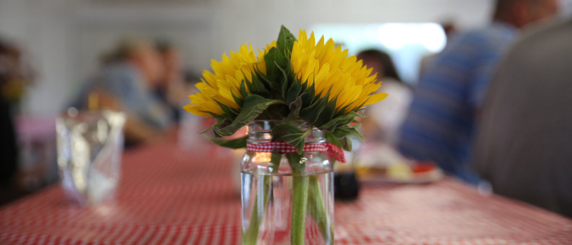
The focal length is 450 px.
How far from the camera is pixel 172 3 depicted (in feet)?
25.0

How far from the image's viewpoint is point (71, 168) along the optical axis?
0.85 metres

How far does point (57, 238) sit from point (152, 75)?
4.02m

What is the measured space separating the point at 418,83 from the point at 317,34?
5002 millimetres

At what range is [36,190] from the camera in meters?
2.24

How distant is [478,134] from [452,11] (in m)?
6.36

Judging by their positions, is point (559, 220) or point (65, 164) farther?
point (65, 164)

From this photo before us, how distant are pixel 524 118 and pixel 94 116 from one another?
100cm

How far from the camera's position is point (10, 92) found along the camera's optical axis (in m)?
3.69

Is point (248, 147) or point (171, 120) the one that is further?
point (171, 120)

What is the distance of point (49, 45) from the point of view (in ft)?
25.6

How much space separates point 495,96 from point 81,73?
867cm

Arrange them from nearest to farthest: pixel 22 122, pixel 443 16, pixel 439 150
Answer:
pixel 439 150 < pixel 22 122 < pixel 443 16

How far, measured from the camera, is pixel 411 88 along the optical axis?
4032 millimetres

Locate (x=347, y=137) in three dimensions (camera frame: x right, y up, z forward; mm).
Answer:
(66, -16, 482)

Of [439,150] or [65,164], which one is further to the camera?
[439,150]

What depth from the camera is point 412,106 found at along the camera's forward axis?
2.09m

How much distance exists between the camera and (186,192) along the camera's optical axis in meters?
1.01

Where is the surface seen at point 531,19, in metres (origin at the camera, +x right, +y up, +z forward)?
(1.11, 0.47, 2.05)

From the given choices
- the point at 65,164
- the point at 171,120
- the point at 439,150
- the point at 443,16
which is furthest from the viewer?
the point at 443,16

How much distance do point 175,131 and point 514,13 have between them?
1.99m

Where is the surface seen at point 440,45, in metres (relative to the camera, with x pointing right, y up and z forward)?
(2.57, 1.27, 7.49)

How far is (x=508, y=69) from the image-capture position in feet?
4.07
